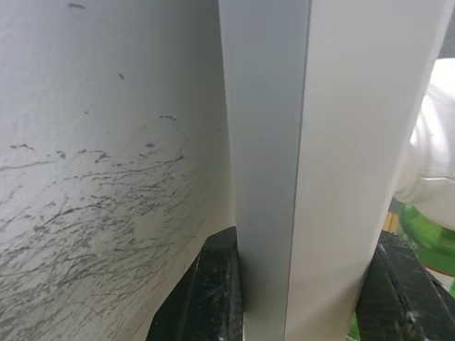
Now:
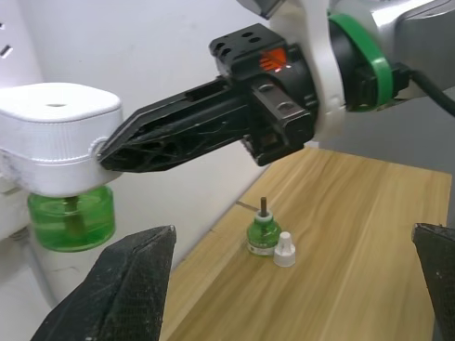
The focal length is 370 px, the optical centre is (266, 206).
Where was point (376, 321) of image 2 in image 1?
out of view
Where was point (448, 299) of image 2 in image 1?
on the gripper
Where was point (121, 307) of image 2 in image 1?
on the gripper
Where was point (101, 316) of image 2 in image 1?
on the gripper
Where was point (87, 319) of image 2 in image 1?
on the gripper
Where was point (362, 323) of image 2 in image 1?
out of view
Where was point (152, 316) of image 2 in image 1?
on the gripper
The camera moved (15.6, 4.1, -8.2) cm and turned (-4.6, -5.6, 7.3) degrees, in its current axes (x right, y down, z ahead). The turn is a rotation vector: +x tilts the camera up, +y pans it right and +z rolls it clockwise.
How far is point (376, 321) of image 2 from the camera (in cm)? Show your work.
In image 1: out of view, so can't triangulate
Depth ≈ 39.9 cm
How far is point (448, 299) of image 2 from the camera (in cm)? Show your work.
In image 1: it moves with the camera, so can't triangulate
Depth ≈ 8.6 cm
